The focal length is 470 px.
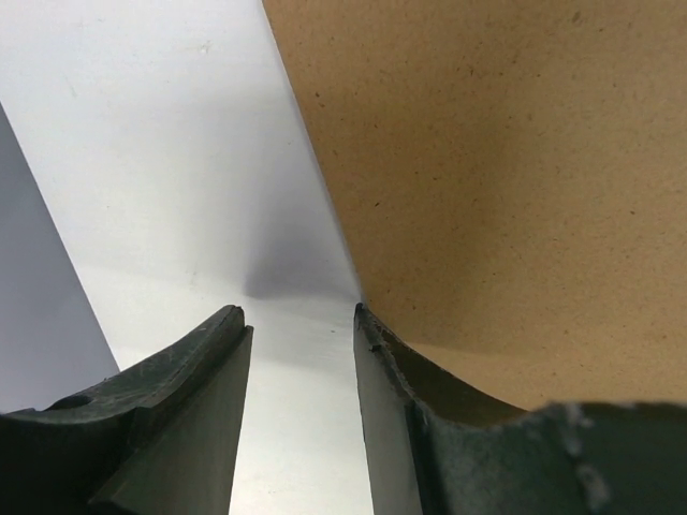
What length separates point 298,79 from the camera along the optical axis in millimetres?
110

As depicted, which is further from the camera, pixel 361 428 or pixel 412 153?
pixel 361 428

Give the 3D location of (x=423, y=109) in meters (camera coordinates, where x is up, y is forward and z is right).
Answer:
(0.033, 0.107, 0.018)

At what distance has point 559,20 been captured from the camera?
92 millimetres

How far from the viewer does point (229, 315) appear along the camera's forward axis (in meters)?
0.128

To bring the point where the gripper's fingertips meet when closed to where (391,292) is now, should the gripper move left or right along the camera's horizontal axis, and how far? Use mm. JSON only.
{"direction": "right", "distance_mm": 29}

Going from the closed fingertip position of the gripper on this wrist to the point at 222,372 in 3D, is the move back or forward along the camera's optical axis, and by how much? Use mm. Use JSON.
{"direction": "back", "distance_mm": 40}

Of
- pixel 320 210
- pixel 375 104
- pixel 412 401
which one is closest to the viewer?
pixel 412 401

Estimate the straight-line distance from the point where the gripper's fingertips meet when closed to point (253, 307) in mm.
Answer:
21

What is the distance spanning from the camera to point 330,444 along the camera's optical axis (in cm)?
19.8

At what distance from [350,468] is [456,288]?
116mm

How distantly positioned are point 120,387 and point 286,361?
96mm

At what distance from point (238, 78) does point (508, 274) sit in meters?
0.086

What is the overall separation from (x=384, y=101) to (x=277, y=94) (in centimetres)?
2.7

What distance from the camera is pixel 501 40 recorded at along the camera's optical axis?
0.095 metres

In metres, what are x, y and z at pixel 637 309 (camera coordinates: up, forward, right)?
(-0.014, 0.124, 0.076)

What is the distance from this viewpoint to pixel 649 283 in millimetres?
119

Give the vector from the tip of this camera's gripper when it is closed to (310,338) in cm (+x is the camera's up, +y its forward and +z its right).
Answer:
(-1.0, 1.4, 0.3)

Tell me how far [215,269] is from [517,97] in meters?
0.104

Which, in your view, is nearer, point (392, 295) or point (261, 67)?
point (261, 67)

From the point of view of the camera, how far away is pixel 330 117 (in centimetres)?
11.4

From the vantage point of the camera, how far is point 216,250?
14.9 cm

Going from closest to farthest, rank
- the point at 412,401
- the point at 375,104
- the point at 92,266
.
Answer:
the point at 412,401
the point at 375,104
the point at 92,266

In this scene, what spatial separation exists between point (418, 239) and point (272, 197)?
4.3 cm

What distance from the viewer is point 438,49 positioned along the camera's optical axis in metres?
0.099

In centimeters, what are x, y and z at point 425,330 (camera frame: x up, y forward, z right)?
(-2.3, 14.7, 2.5)

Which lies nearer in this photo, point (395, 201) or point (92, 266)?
point (395, 201)
